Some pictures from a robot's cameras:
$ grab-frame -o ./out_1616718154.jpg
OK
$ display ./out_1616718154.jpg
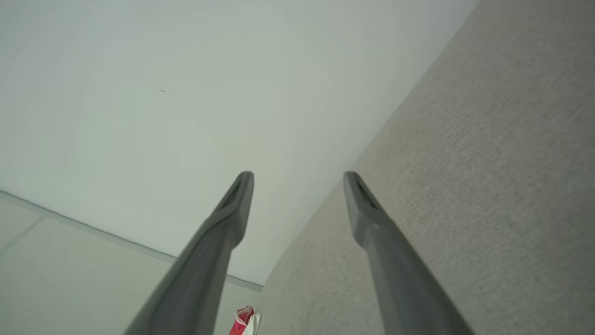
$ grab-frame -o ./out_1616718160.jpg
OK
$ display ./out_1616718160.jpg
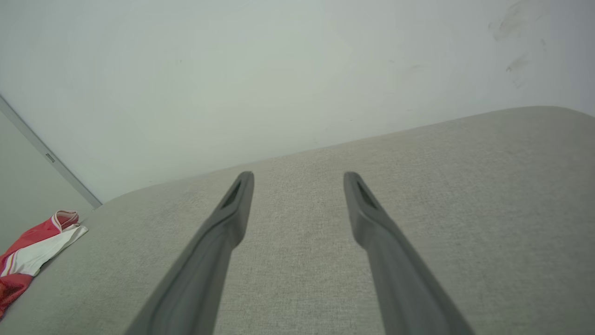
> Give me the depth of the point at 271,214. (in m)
0.328
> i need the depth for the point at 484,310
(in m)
0.166
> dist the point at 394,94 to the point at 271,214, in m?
0.425
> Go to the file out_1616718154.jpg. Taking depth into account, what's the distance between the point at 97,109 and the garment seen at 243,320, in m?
0.767
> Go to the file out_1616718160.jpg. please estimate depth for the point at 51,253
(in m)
0.441
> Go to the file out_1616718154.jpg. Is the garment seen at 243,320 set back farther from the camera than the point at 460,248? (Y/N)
Y
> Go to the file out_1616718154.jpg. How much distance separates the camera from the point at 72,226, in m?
0.933
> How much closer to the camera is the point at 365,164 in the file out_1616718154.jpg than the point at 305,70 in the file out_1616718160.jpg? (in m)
0.134
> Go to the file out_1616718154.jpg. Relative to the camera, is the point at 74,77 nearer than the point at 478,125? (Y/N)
N
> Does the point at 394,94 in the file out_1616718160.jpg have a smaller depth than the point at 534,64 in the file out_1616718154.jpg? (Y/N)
N
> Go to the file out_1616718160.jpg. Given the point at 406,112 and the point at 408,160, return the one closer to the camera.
point at 408,160
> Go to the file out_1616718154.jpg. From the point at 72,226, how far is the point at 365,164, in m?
1.236
